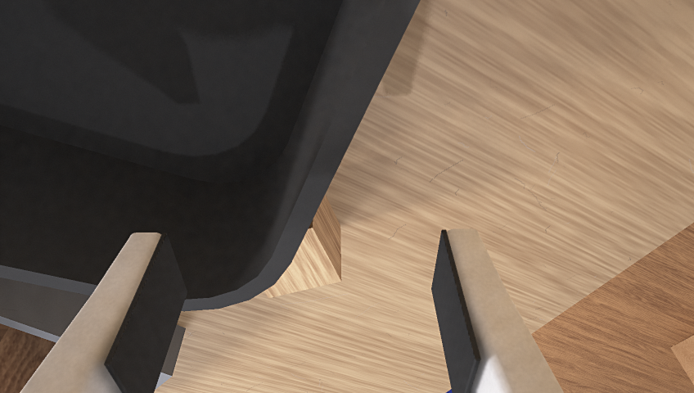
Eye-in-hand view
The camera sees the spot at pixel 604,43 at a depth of 164 millimeters.
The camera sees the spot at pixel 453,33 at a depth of 161 millimeters.
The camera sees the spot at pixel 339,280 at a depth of 194 millimeters.
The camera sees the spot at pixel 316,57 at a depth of 162 millimeters.
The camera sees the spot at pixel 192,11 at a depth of 151 millimeters.
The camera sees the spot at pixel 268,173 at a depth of 190 millimeters.
